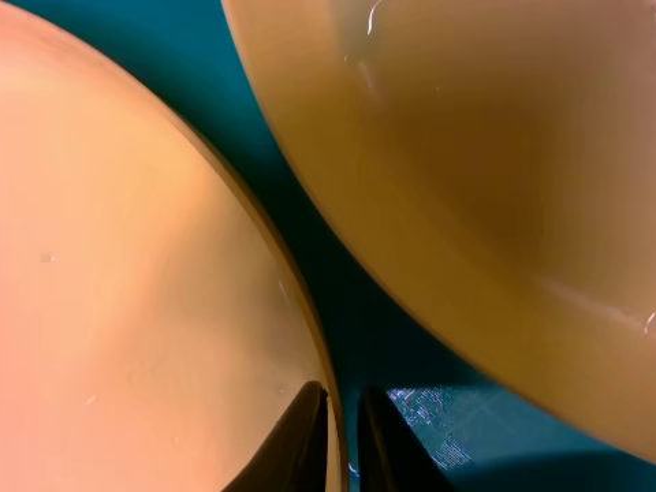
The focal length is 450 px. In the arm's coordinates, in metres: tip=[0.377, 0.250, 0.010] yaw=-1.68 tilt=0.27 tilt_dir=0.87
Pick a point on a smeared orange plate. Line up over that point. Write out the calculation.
Smeared orange plate: pixel (85, 274)
Spot straight below the gripper: (348, 383)
Gap right in the image ≈ -0.070 m
Gap up in the image ≈ 0.022 m
Image right, in the arm's axes = (cos(yaw), sin(yaw)) = (cos(-1.68), sin(-1.68)) = (-0.109, -0.994)
Image up, in the arm's axes = (-sin(yaw), cos(yaw)) = (0.994, -0.109)
Move = gap right × image right + gap up × image up = -0.070 × (-0.109, -0.994) + 0.022 × (0.994, -0.109) = (0.029, 0.067) m
Target = tip + move = (0.377, 0.250) + (0.029, 0.067) = (0.406, 0.317) m
Distance to move = √(0.029² + 0.067²) = 0.073 m
Lined up before the move (within 0.02 m)? 0.073 ≥ 0.02, so no
